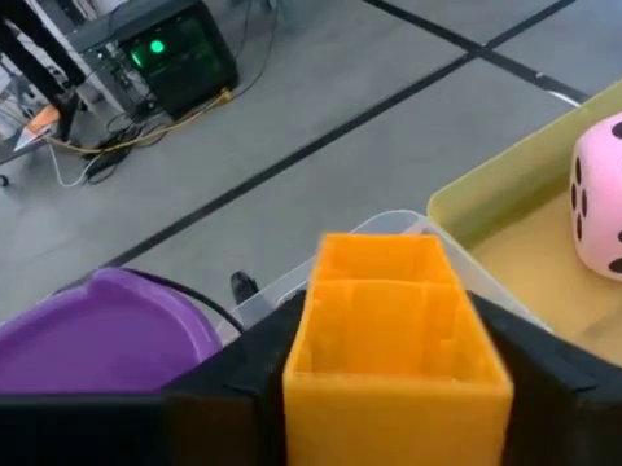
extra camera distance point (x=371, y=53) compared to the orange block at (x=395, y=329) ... 7.2ft
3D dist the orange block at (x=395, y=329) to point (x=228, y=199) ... 6.1ft
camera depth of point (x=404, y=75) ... 6.7ft
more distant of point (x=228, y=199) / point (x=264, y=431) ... point (x=228, y=199)
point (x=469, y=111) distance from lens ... 5.6ft
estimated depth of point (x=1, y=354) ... 0.7ft
